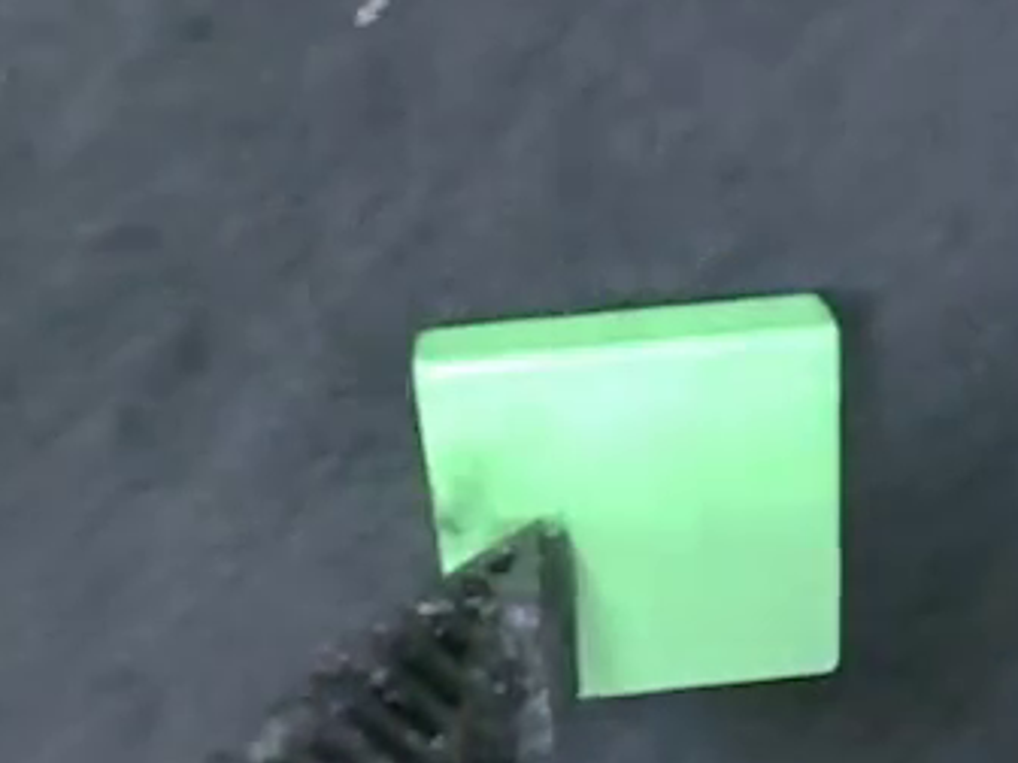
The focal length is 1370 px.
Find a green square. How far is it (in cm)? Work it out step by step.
Location: (640, 476)
Edges: (434, 520), (841, 481)
Apparent size = √((841 - 434)² + (520 - 481)²) = 409 px
Physical size ≈ 3.5 cm
Depth = focal length × physical size / apparent size = 1370 × 3.5 / 409 = 11.7 cm
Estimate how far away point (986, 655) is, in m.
0.138
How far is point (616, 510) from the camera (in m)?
0.118
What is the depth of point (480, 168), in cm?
11.2
